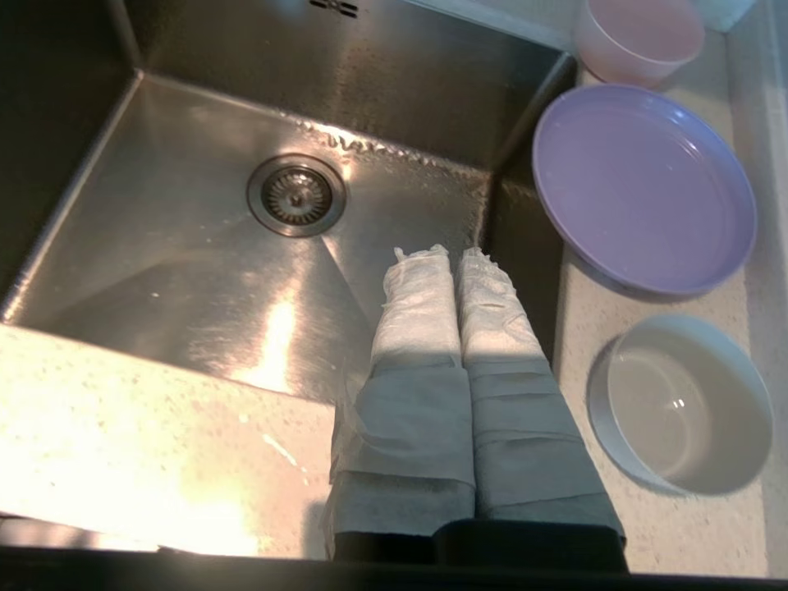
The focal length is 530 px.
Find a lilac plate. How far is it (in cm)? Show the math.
Pixel: (643, 183)
Edges: (555, 100), (729, 275)
Size in pixels = √((729 - 555)² + (275 - 100)²) = 247 px
Physical size ≈ 19.8 cm
Depth = focal length × physical size / size in pixels = 530 × 19.8 / 247 = 42.5 cm
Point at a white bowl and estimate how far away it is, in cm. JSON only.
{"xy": [679, 396], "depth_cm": 39.3}
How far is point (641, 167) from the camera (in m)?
0.452
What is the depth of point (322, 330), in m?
0.589
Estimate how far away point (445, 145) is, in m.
0.679
